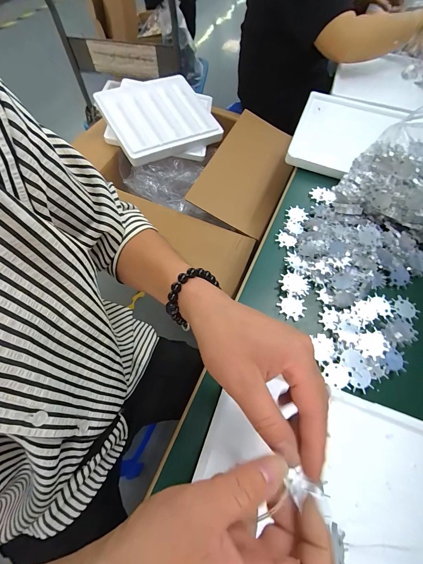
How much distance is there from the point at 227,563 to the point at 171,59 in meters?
1.64

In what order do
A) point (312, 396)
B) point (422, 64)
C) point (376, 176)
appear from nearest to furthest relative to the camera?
point (312, 396) → point (376, 176) → point (422, 64)

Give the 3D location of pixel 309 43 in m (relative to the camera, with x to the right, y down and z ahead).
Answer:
(0.281, -0.689, 0.767)

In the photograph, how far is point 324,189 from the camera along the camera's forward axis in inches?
19.52

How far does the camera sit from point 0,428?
192 millimetres

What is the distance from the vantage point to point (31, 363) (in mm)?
207

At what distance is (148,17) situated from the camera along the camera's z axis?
1.73m

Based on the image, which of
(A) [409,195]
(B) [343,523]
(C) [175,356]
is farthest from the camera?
(C) [175,356]

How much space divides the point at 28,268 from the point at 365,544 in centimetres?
38.8

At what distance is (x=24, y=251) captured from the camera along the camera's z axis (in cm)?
19.2

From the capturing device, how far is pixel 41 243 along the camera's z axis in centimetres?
19.3

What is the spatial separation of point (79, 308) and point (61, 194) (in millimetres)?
105

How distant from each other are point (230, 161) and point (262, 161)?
0.337 ft

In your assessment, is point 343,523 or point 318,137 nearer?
point 343,523

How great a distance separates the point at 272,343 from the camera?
7.26 inches

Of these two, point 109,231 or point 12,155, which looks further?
point 109,231

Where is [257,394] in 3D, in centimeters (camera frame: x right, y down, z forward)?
(3.1, 7.6, 17.9)

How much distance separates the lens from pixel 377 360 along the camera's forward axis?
13.60 inches

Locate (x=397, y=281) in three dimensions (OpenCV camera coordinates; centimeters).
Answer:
(28.7, -0.1, 41.0)

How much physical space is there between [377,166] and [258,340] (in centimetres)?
40.4

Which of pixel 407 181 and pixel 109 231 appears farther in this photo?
pixel 407 181

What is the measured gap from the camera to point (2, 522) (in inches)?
12.05

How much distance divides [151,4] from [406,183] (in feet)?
7.36
